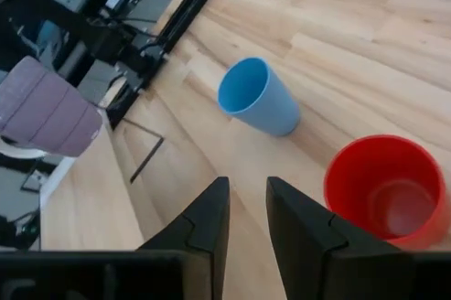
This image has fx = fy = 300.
### Are my fingertips within 38 centimeters of the red mug?
1: Yes
2: No
1

